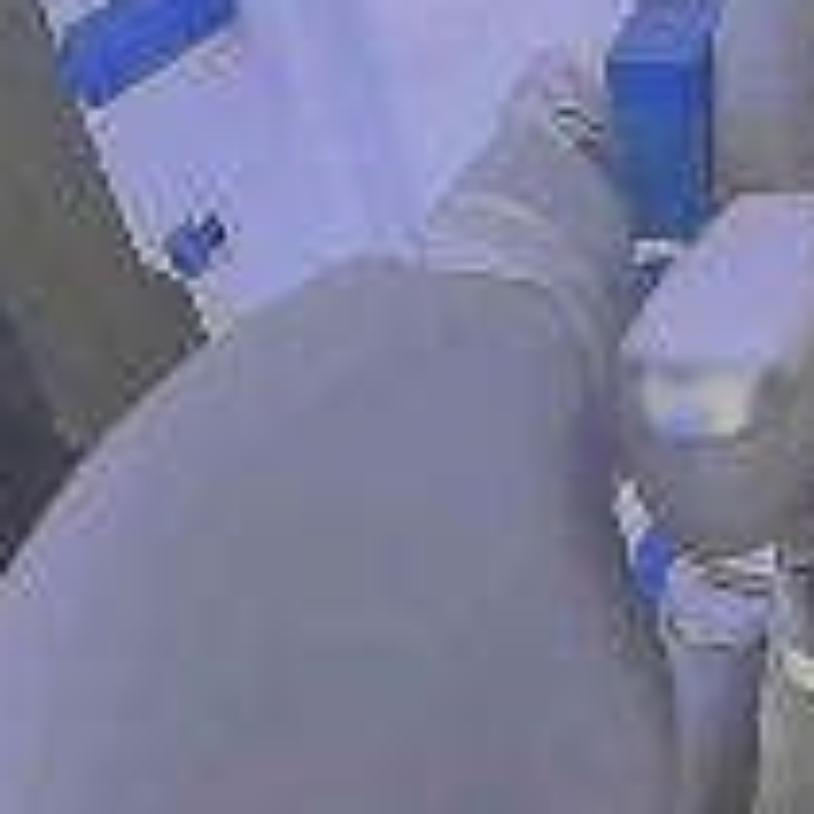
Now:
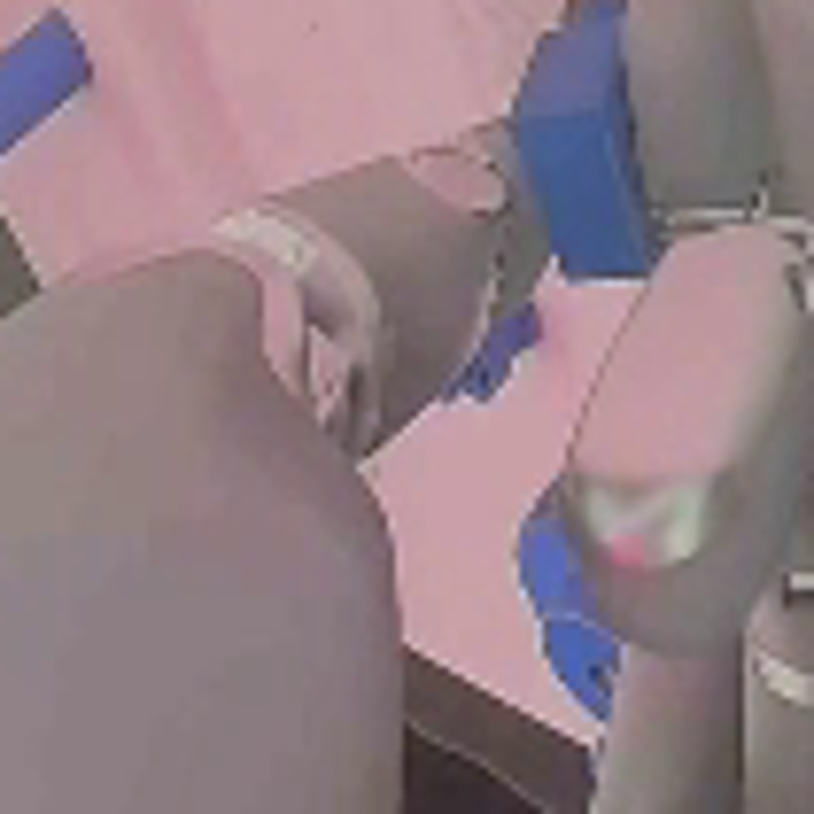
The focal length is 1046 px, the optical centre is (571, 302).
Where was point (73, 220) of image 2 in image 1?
[191, 167]
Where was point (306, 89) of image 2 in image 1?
[477, 43]
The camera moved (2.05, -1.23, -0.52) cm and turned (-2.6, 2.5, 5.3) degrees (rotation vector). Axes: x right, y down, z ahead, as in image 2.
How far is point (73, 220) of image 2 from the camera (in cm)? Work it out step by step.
In image 1: (191, 167)
Lens distortion: too large to triangulate
Estimated depth ≈ 27.4 cm
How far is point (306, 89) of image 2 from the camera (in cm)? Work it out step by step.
In image 1: (477, 43)
Lens distortion: too large to triangulate
Estimated depth ≈ 19.0 cm
